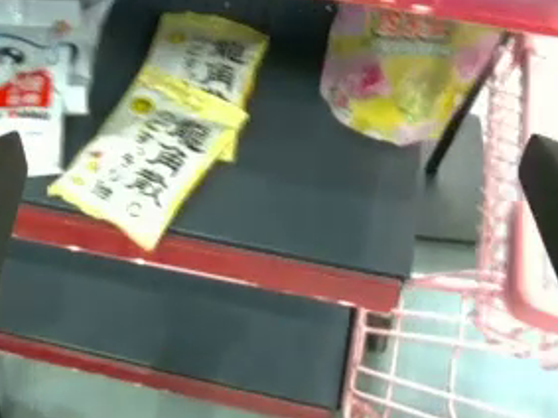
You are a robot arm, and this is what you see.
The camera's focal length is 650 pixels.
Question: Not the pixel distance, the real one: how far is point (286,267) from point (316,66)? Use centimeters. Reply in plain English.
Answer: Approximately 26.3 centimetres.

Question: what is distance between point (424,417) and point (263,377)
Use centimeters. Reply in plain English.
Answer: About 28.2 centimetres, straight-line.

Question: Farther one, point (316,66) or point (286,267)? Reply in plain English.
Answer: point (316,66)

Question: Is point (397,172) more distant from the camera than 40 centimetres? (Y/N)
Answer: Y

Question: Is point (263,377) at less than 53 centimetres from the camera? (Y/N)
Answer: N

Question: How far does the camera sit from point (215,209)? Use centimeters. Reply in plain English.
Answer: Depth: 69.6 centimetres.

